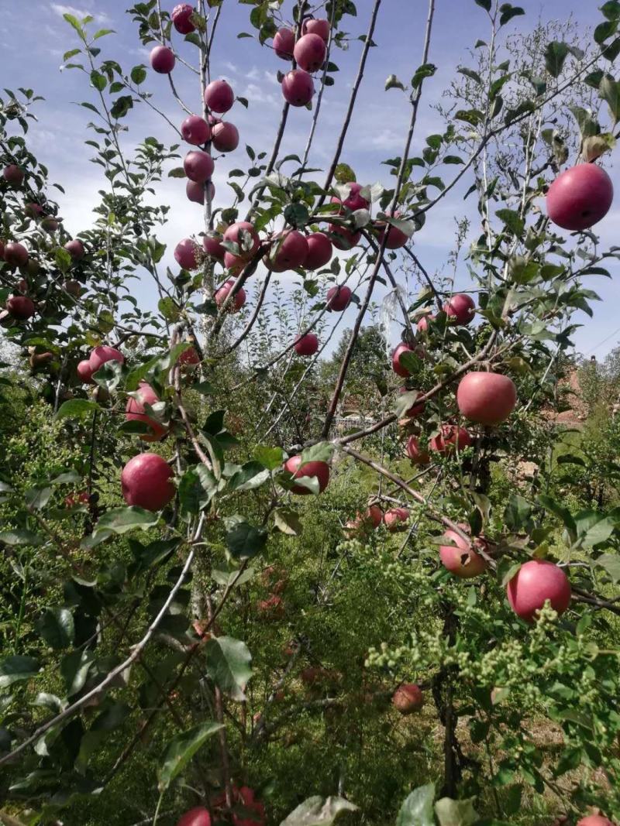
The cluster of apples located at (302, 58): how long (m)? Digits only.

0.143

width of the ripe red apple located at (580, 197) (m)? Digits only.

0.075

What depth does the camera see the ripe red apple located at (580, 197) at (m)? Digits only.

0.824

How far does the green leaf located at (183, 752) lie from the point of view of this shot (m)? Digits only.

0.569

